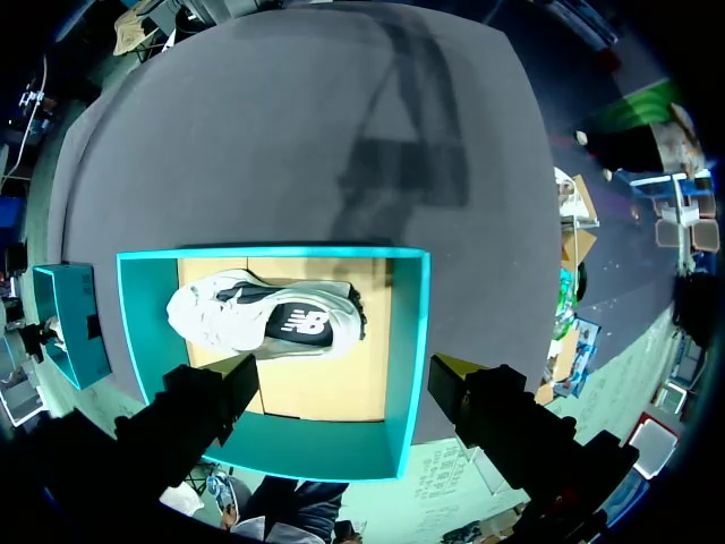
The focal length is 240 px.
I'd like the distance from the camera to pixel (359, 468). Estimated at 25.1 centimeters.
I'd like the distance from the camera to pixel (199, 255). Estimated at 19.7 centimeters.
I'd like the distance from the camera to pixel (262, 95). Estimated at 31.2 centimeters.
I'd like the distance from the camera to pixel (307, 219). Estimated at 33.3 centimeters.
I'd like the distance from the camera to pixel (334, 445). Estimated at 29.7 centimeters.
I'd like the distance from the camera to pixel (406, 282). Estimated at 26.7 centimeters.
